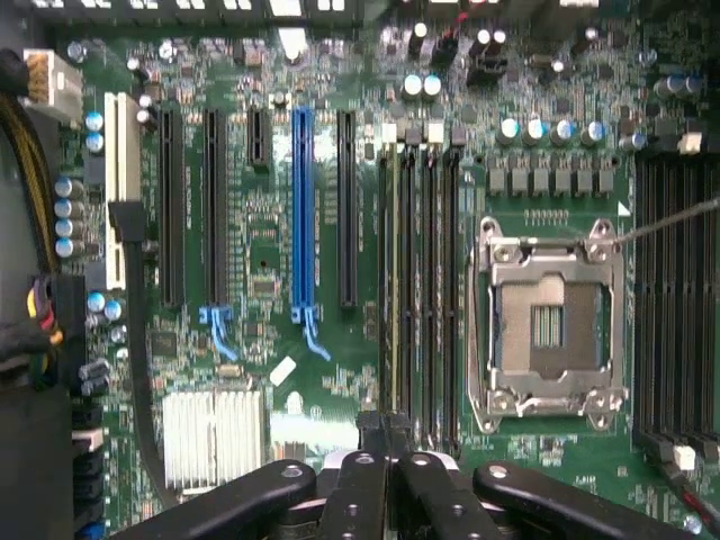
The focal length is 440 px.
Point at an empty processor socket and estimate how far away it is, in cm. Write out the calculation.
Pixel: (546, 325)
Edges: (543, 238), (547, 415)
Size in the image = √((547 - 543)² + (415 - 238)²) = 177 px
True size ≈ 8.4 cm
Distance from the camera = focal length × true size / size in the image = 440 × 8.4 / 177 = 20.9 cm
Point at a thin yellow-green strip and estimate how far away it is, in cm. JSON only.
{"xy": [395, 281], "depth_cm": 21.0}
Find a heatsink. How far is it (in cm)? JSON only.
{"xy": [214, 433], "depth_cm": 20.3}
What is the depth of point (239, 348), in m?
0.211
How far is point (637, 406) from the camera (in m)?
0.215
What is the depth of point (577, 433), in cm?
21.6
